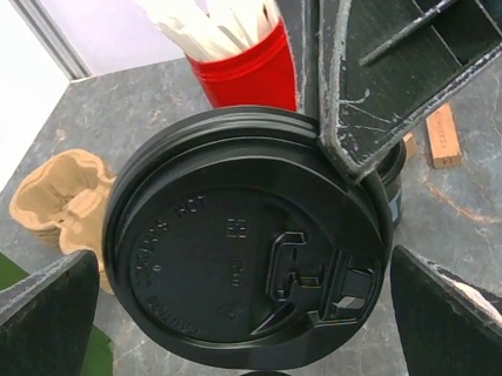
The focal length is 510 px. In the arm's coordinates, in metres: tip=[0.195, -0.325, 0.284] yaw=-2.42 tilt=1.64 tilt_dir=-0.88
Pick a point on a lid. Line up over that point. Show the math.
Lid: at (246, 237)
Going straight down, the gripper lands at: (242, 261)
Gap right in the picture ≈ 0.004 m
Gap up in the picture ≈ 0.002 m
Picture right, in the arm's axes = (cos(yaw), sin(yaw)) = (cos(-2.42), sin(-2.42)) = (-0.751, -0.661)
Picture up, in the arm's axes = (-sin(yaw), cos(yaw)) = (0.661, -0.751)
Move = gap right · picture right + gap up · picture up = 0.004 · (-0.751, -0.661) + 0.002 · (0.661, -0.751) = (-0.002, -0.004) m
Target = tip + move = (0.195, -0.325) + (-0.002, -0.004) = (0.193, -0.329) m
Distance to move = √((-0.002)² + (-0.004)²) = 0.004 m
Lined up before moving (within 0.02 m)? 0.004 < 0.02, so yes
